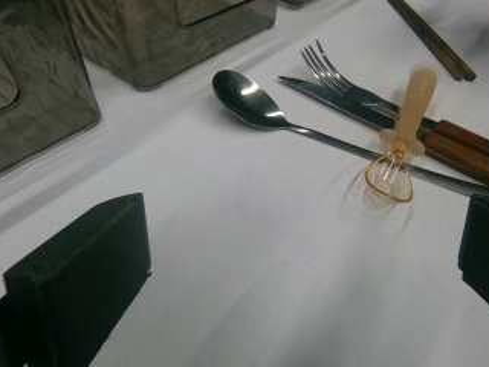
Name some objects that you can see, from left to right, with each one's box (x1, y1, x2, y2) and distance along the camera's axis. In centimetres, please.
1. transparent gray plastic bin: [66, 0, 278, 90], 19.7 cm
2. wooden chopstick: [388, 0, 477, 81], 28.3 cm

